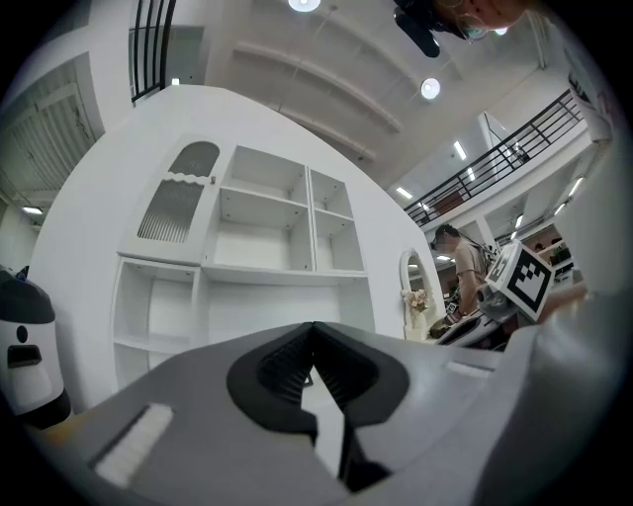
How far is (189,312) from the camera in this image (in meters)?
0.489

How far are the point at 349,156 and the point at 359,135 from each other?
2.738 feet

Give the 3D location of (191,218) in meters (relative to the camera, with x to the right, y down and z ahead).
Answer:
(-0.399, -0.103, 0.404)

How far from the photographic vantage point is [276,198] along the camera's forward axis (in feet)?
2.020

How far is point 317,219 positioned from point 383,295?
78.1 cm

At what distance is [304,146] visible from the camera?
4.302 feet

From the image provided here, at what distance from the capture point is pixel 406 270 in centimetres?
126.8

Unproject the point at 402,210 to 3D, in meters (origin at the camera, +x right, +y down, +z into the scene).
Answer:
(1.287, -0.575, 1.949)

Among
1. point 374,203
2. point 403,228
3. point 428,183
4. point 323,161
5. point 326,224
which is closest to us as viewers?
point 326,224

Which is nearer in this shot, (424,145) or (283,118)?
(283,118)

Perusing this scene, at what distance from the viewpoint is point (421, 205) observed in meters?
4.106

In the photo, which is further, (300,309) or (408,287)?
(408,287)

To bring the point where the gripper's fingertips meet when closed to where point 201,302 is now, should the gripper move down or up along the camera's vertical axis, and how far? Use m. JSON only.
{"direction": "down", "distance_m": 0.118}

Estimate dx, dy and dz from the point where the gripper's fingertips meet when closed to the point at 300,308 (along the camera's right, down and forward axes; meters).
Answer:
(-0.076, 0.246, 0.620)

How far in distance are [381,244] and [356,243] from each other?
654mm

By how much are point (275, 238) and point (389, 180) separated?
598.8 centimetres

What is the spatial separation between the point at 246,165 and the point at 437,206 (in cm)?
523.9

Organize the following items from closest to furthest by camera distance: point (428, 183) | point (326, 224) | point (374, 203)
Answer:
point (326, 224), point (374, 203), point (428, 183)

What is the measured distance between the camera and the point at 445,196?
11.434ft

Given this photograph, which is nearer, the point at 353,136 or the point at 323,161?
the point at 323,161

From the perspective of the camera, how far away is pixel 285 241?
0.829 m

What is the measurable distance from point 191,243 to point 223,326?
38.1 cm

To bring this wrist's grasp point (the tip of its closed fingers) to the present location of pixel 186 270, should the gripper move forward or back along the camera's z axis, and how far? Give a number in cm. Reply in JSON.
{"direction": "forward", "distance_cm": 25.3}

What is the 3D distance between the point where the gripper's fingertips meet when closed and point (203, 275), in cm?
48.1

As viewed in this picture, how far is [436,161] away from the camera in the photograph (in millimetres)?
4223

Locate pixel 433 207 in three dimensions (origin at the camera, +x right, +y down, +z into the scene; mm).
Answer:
(3762, -1362, 3840)

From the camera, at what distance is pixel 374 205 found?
1.525 metres
